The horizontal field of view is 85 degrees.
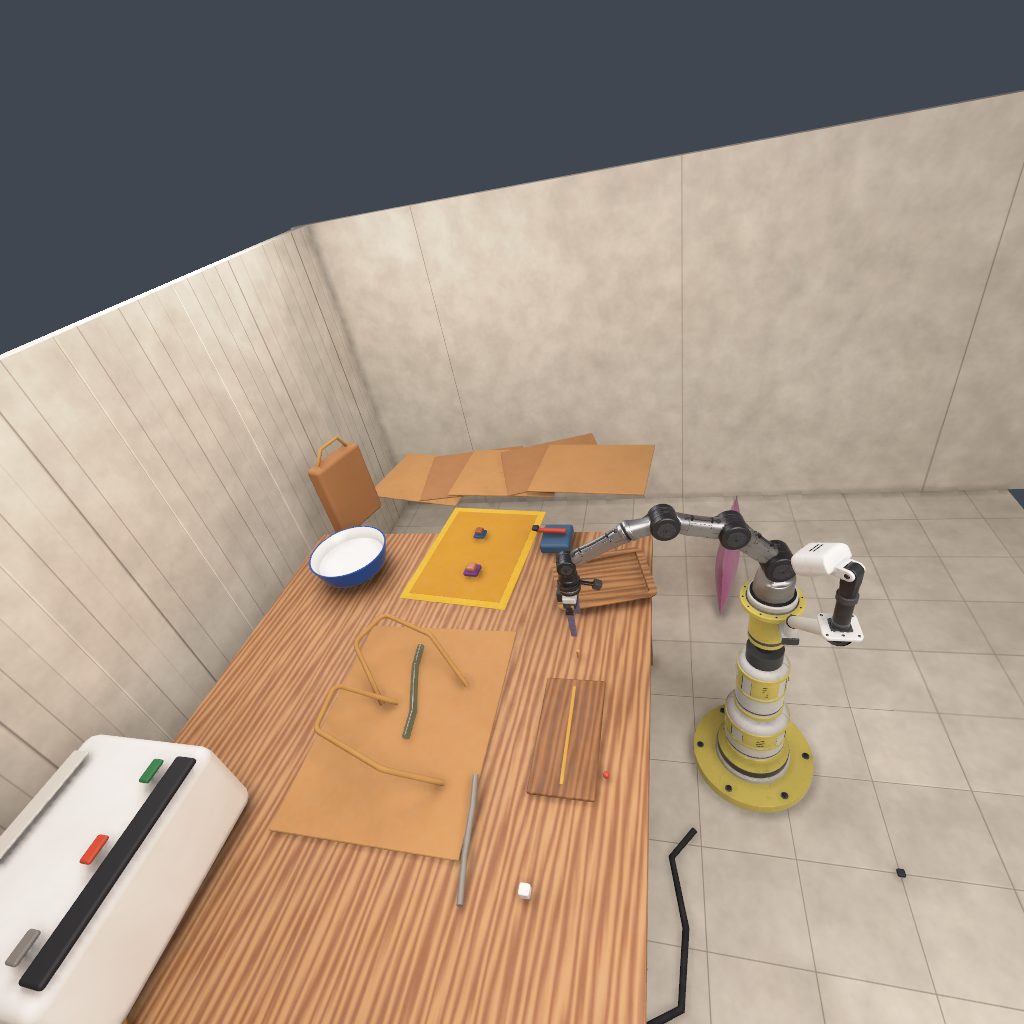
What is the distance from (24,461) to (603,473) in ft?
6.681

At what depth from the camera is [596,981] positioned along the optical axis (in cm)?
112.1

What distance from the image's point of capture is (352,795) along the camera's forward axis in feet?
5.006

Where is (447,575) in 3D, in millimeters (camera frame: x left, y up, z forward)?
(256, -252, 2192)

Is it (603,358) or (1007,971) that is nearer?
(1007,971)

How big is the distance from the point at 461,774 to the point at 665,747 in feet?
3.473

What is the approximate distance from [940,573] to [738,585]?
921 mm

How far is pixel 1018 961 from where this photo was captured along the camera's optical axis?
1.549 metres

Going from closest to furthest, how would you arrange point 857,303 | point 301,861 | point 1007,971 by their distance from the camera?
1. point 301,861
2. point 1007,971
3. point 857,303

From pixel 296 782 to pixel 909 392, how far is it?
323.2cm

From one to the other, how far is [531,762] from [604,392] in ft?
7.193

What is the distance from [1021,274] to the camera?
95.32 inches

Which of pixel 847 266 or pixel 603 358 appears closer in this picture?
pixel 847 266

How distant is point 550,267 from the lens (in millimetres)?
2804

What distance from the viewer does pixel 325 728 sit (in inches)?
67.64

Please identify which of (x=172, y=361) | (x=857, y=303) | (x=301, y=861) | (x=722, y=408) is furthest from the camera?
(x=722, y=408)

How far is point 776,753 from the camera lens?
6.409 ft

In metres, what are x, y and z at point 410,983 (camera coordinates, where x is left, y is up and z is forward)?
(0.216, -1.001, 1.174)

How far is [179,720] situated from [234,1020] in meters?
1.189

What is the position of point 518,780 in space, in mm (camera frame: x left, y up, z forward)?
(-17, -720, 1482)

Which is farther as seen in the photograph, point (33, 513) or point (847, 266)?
point (847, 266)

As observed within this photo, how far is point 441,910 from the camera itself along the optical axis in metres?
1.272

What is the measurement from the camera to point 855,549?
287.9cm
